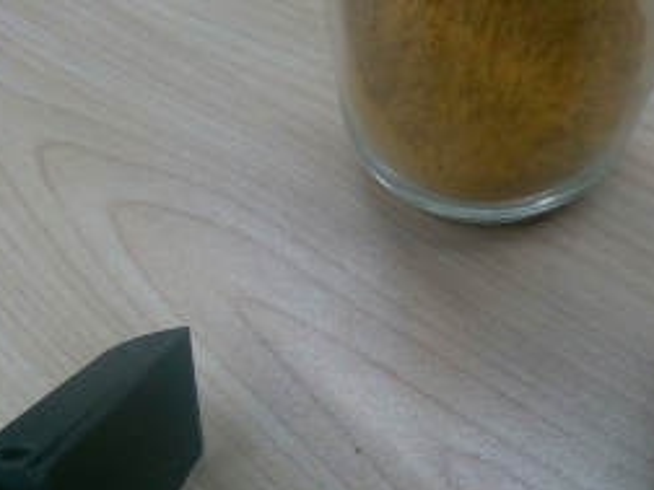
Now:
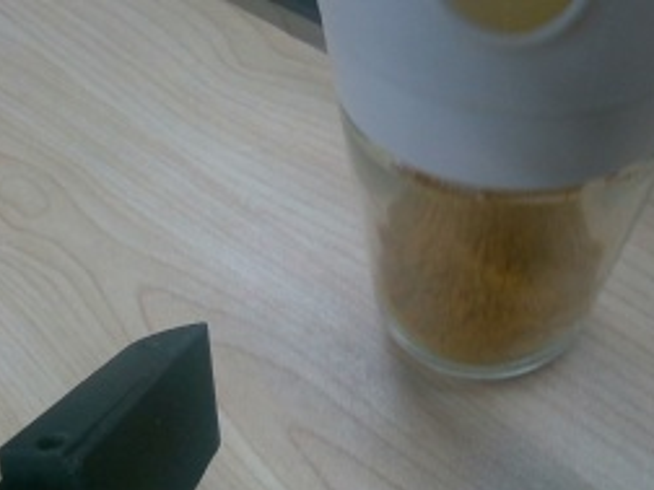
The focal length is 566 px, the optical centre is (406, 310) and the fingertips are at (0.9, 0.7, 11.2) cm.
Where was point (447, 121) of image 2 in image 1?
out of view
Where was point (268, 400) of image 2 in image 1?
[209, 268]
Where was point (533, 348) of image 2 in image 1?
[557, 177]
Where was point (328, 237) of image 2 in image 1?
[285, 77]
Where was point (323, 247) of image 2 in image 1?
[277, 88]
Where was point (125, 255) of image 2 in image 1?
[22, 106]
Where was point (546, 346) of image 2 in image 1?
[574, 173]
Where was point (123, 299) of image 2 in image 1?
[16, 156]
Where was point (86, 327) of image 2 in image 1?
out of view
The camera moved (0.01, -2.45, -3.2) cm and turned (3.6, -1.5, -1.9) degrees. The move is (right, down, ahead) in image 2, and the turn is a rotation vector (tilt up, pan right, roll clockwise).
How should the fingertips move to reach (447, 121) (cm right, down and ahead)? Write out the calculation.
In image 1: out of view, so can't triangulate
Depth: about 7.7 cm
Right of the camera = (x - centre x) * depth / focal length = (447 - 406) * 7.7 / 566 = 0.6 cm
Down from the camera = (y - centre y) * depth / focal length = (121 - 310) * 7.7 / 566 = -2.6 cm
Offset = (right, down, depth) - fingertips = (0.6, -2.6, 7.7) - (0.9, 0.7, 11.2) = (-0.3, -3.3, -3.5) cm
If I closed now, would that point be between the fingertips? no
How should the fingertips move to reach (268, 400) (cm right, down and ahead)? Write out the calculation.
In image 1: (209, 268)
Lens distortion: small
Corrected for the turn = (209, 268) rotated by (-3.6, 1.5, 1.9) degrees = (227, 298)
Parallax in y = 298 - 400 = -102 px
Pixels from centre = 298 - 310 = -12 px
Depth = (focal length * move down - pixels from centre * move ahead) / parallax = (566 * (-2.45) - (-12) * (-3.2)) / (-102) = (-1386.7 - 38.4) / (-102) = -1425.1 / (-102) = 14.0 cm
Right of the camera = (x - centre x) * depth / focal length = (268 - 406) * 14.0 / 566 = -3.4 cm
Down from the camera = (y - centre y) * depth / focal length = (400 - 310) * 14.0 / 566 = 2.2 cm
Offset = (right, down, depth) - fingertips = (-3.4, 2.2, 14.0) - (0.9, 0.7, 11.2) = (-4.3, 1.5, 2.8) cm
If I closed now, would that point be between the fingertips? no
